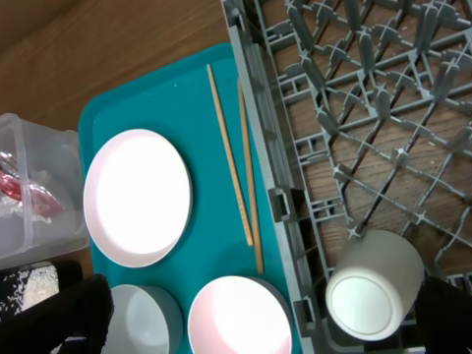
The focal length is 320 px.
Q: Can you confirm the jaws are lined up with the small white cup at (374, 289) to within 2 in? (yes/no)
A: No.
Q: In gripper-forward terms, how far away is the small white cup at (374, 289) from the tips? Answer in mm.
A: 101 mm.
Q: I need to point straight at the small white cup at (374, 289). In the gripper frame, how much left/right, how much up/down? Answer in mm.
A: Right 79 mm, down 96 mm.
